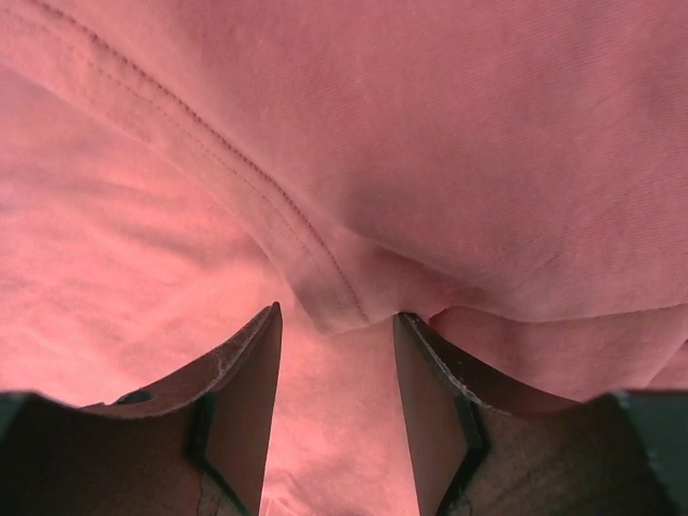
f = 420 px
farther from viewpoint the spot at pixel x=162, y=307 vs the spot at pixel x=194, y=491 ... spot at pixel x=162, y=307
the spot at pixel x=635, y=278 camera distance (metres) ... 0.110
estimated depth of the spot at pixel x=590, y=353 (metres) ... 0.127
the spot at pixel x=20, y=153 depth (from camera) (metres) ... 0.180
sensor-to-spot at pixel x=202, y=334 distance (metres) ... 0.184
lens-to-spot at pixel x=543, y=315 distance (metres) ... 0.118
